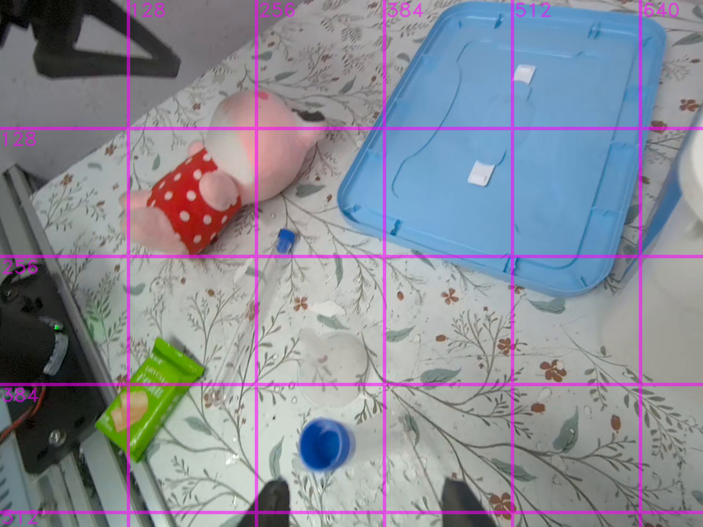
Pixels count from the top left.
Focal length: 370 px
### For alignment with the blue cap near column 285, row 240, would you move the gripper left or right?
left

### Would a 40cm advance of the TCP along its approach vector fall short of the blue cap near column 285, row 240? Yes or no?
No.

